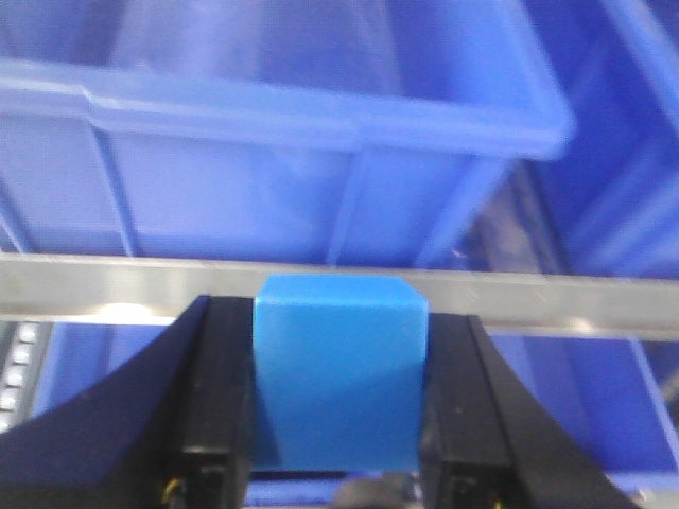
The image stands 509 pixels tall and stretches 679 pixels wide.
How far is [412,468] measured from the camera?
0.106m

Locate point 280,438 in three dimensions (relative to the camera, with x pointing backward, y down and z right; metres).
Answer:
(-0.106, 0.042, -0.009)

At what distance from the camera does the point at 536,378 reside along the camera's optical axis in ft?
2.886

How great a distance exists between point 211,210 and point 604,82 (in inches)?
12.47

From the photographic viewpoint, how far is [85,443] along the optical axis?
6.3cm

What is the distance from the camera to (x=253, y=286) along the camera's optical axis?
38.2 centimetres

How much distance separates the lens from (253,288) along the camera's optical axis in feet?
1.256

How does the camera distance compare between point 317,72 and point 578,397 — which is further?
point 578,397

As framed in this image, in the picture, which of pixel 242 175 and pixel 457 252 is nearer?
pixel 242 175

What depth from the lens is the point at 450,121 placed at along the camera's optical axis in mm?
270

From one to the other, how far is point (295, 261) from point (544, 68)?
205mm

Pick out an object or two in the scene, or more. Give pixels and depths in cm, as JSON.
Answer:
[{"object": "big blue bin", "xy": [277, 118], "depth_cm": 25.1}, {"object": "blue block", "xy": [340, 383], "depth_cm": 10.2}]

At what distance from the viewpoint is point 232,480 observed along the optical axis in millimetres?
80

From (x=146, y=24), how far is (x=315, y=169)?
338 mm

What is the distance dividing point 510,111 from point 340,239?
5.32 inches

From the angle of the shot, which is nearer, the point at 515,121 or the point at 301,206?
the point at 515,121

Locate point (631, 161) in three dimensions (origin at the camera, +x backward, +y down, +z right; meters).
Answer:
(-0.382, -0.050, 0.221)

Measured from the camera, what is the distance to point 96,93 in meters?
0.241
